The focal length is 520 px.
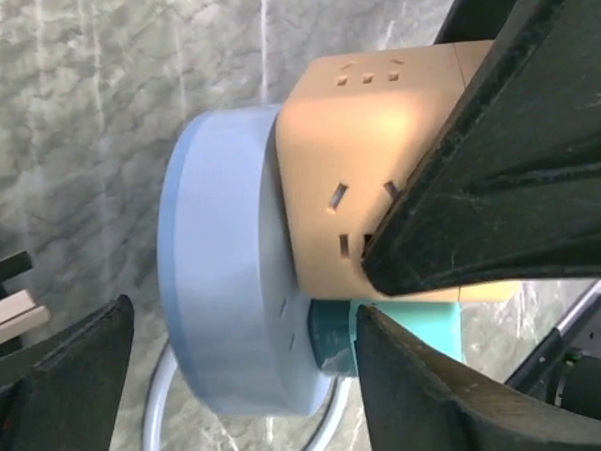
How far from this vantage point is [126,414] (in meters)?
0.20

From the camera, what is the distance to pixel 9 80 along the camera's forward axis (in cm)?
16.9

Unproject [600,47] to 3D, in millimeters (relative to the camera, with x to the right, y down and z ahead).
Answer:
(49, -29, 90)

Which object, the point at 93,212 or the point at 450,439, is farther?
the point at 93,212

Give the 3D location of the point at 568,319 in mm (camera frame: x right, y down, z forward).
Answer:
(222, 78, 442)

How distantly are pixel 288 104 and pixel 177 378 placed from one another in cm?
14.0

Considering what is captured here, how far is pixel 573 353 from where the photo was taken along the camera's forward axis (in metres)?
0.42

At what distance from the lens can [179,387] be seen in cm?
21.7

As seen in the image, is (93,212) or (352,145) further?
(93,212)

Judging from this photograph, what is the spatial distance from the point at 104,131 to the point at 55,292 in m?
0.06

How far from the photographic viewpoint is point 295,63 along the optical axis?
0.24m

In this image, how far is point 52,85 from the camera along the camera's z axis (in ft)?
0.58

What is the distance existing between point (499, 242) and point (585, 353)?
0.38m

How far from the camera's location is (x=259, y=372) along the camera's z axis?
13.3 centimetres

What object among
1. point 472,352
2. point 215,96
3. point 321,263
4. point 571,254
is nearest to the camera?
point 571,254

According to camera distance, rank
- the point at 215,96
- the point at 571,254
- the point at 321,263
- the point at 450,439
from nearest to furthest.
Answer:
1. the point at 450,439
2. the point at 571,254
3. the point at 321,263
4. the point at 215,96

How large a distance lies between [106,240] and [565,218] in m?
0.15

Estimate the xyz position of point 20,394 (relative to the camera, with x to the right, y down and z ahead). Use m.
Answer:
(-0.045, 0.027, 0.079)

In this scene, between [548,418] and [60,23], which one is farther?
[60,23]

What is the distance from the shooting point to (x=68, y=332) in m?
0.11

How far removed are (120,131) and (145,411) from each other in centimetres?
11.4

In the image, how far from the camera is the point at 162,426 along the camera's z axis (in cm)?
21.3

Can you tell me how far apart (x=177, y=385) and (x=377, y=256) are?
0.13 meters
